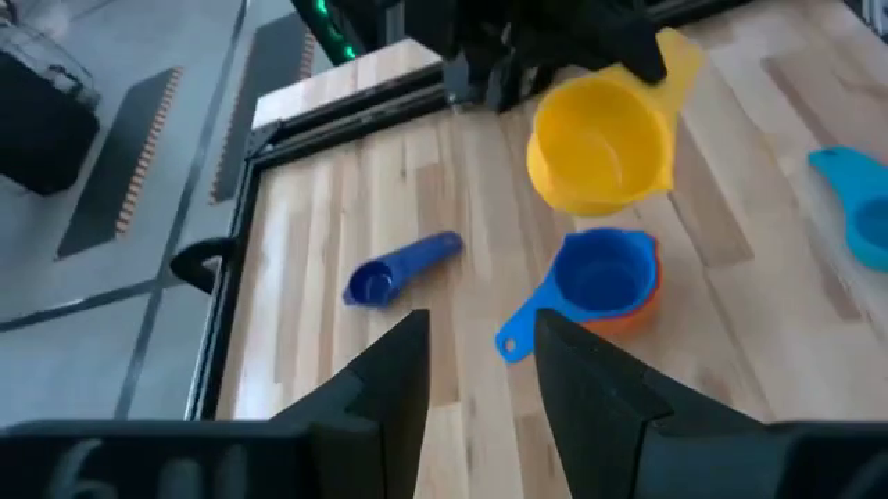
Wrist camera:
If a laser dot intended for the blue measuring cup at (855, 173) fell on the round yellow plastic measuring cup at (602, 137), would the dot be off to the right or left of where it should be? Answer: left
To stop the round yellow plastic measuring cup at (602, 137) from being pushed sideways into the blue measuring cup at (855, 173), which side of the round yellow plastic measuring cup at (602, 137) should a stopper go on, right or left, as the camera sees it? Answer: right
